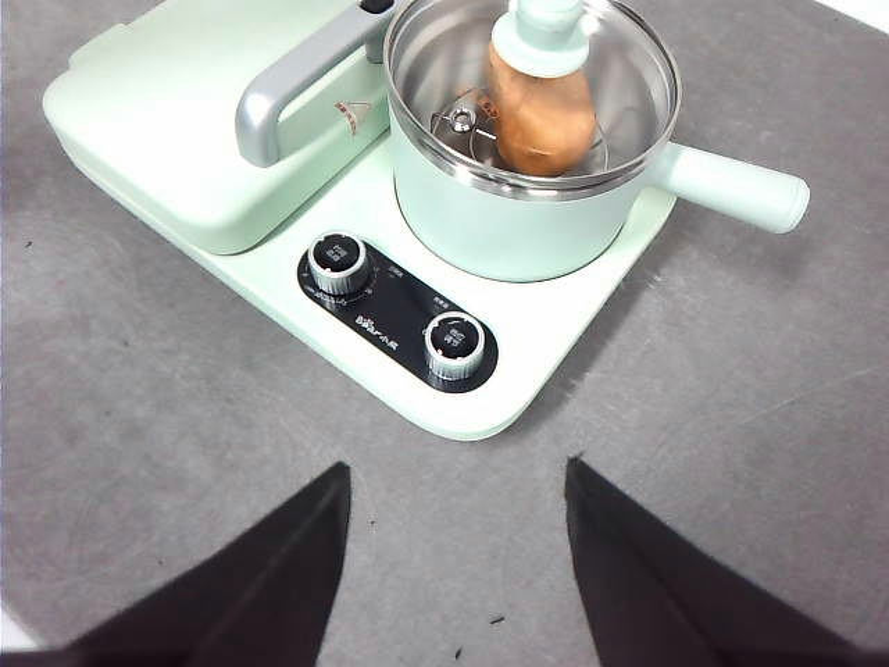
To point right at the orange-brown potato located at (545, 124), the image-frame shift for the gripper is up.
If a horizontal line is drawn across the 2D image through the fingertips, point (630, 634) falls below it.
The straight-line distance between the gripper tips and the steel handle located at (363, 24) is 0.33 meters.
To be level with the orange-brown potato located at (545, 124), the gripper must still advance 0.25 meters.
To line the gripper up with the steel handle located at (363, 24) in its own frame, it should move 0.05 meters left and 0.11 meters up.
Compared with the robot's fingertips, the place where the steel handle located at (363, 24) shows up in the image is higher.
